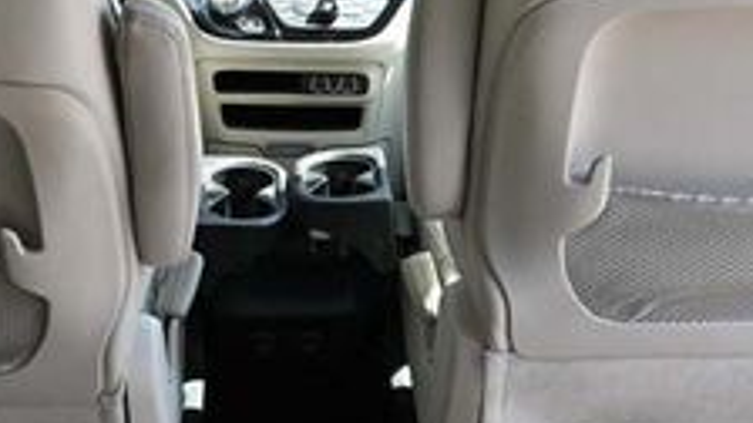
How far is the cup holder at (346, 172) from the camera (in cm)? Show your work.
Edge pixels: (292, 181), (386, 172)
Actual size ≈ 12.2 cm
Size in the image = sqrt((386 - 292)^2 + (181 - 172)^2) = 94 px
Focal length ≈ 1430 px
Depth = focal length * actual size / size in the image = 1430 * 12.2 / 94 = 185.6 cm
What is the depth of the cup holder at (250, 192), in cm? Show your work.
Edge pixels: (203, 192), (288, 192)
Actual size ≈ 10.6 cm
Size in the image = 288 - 203 = 85 px
Depth = focal length * actual size / size in the image = 1430 * 10.6 / 85 = 178.3 cm
